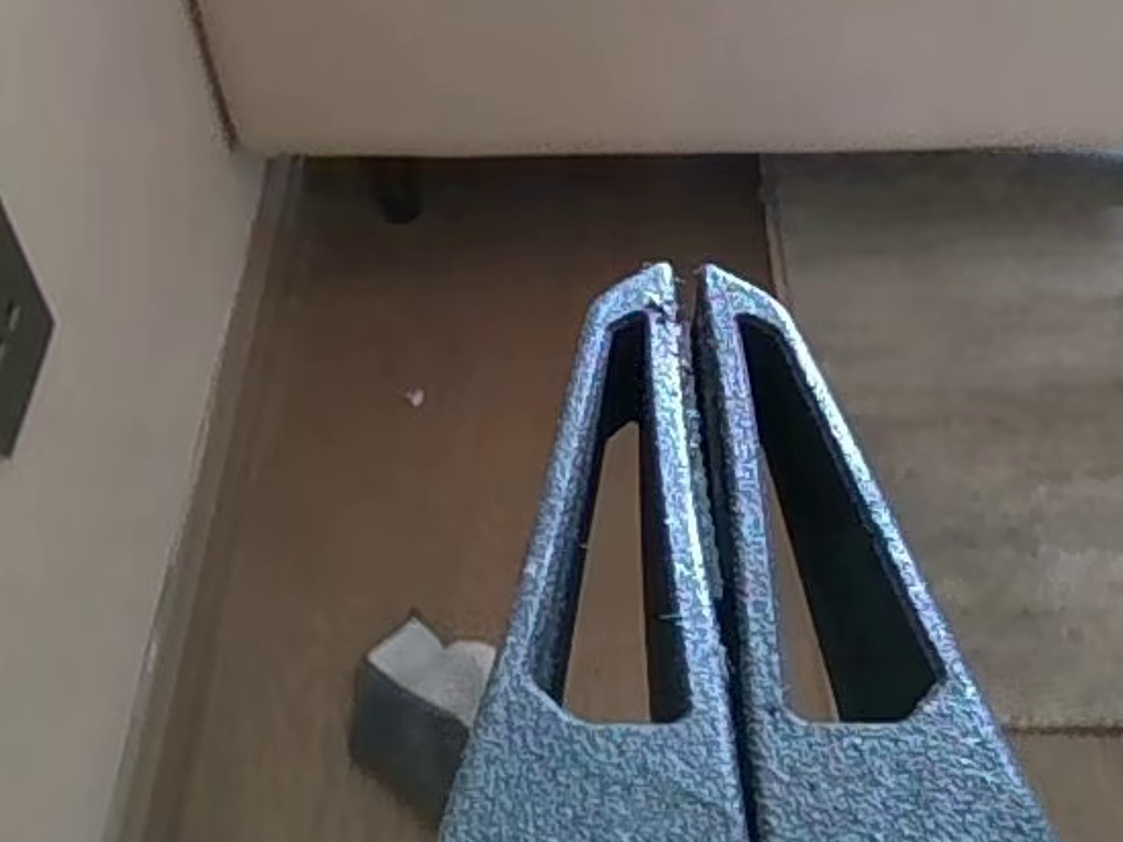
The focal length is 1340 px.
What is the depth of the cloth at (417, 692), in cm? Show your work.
Real span ≈ 10.0 cm
Edges: (384, 785), (438, 635)
Span in pixels = √((438 − 384)² + (785 − 635)²) = 159 px
Depth = focal length × real span / span in pixels = 1340 × 10.0 / 159 = 84.3 cm
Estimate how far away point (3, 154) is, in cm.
59.2
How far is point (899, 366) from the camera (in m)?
1.01
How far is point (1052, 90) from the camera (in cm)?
92.7
